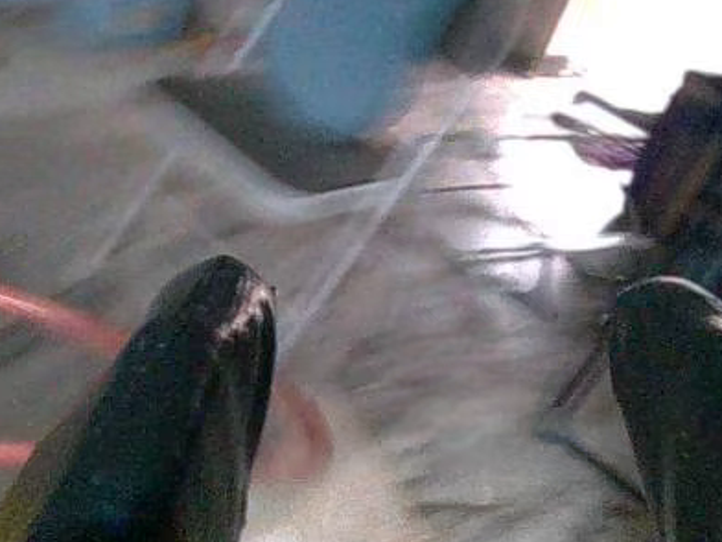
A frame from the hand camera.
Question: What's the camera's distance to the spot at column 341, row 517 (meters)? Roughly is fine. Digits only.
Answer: 1.07

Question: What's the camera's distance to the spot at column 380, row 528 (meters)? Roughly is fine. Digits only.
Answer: 1.07

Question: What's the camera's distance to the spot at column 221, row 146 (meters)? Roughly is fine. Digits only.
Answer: 1.02

